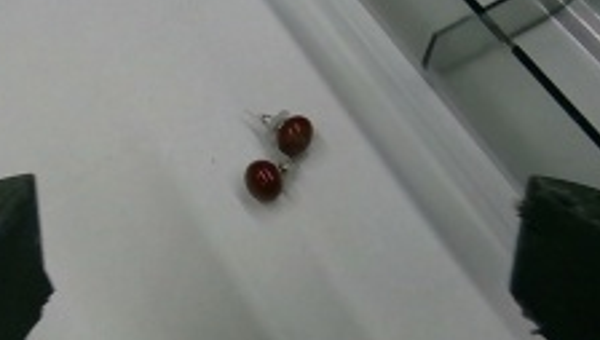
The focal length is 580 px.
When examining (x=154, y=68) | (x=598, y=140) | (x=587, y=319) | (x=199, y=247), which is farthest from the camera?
(x=154, y=68)

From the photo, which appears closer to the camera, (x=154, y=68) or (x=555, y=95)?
(x=555, y=95)

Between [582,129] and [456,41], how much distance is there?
0.134ft

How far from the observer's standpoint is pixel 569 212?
83mm

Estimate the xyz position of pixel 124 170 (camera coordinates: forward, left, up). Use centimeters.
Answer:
(16.2, 5.0, 0.0)

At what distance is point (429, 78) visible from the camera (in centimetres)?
17.4

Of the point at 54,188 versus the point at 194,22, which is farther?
the point at 194,22

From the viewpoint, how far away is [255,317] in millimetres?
147

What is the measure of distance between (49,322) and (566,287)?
0.395 feet

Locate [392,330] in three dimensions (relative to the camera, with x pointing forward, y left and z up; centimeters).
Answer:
(14.8, -2.2, -4.0)

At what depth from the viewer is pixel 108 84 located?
0.567 feet

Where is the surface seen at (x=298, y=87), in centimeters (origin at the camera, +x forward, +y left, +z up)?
(17.4, 0.1, 2.5)

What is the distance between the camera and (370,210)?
0.523 ft

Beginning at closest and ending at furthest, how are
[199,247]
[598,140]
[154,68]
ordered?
1. [598,140]
2. [199,247]
3. [154,68]

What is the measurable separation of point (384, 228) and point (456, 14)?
5.6 cm

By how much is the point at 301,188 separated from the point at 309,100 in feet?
0.09

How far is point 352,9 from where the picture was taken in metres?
0.19

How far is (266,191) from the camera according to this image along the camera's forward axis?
0.15 metres

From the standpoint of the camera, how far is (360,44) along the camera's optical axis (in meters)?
0.18

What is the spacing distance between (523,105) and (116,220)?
11.7 centimetres

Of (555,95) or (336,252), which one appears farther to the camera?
(336,252)

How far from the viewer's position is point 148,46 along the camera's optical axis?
17.8 cm

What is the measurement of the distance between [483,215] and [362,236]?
0.105ft
